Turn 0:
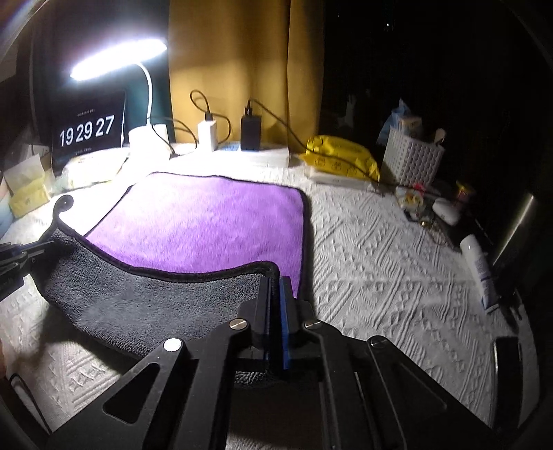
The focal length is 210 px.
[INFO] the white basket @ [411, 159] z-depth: 32.1 centimetres
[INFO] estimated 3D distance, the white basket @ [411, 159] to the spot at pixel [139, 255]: 45.2 centimetres
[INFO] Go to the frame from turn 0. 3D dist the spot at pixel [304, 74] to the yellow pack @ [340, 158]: 17.9 centimetres
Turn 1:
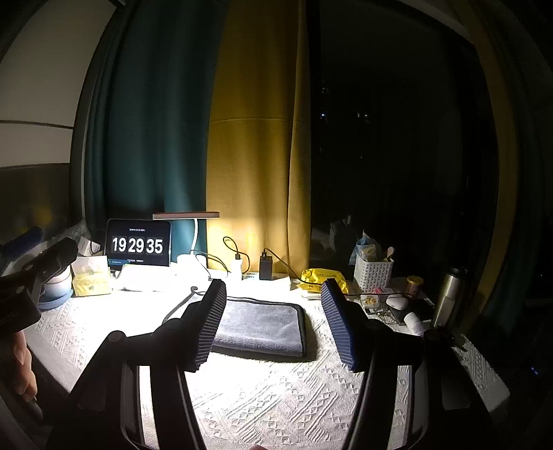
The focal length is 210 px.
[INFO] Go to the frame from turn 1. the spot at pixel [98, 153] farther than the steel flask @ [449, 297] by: 20.6 centimetres
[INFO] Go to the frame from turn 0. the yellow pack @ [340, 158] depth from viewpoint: 32.3 centimetres
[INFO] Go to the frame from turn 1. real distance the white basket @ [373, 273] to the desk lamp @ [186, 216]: 51.8 centimetres
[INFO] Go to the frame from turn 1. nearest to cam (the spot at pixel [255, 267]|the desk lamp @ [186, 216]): the desk lamp @ [186, 216]
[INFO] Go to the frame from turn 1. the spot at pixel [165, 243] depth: 63.8 centimetres
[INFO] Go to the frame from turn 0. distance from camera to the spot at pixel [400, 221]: 29.9 centimetres
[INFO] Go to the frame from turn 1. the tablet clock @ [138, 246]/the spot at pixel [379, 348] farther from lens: the tablet clock @ [138, 246]
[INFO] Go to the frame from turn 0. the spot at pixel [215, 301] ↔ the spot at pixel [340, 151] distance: 29.8 centimetres
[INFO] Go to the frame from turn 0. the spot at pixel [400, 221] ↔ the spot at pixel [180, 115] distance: 49.7 centimetres
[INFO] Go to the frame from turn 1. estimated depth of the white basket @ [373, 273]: 55.8 centimetres
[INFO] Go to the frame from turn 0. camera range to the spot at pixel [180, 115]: 40.8 centimetres
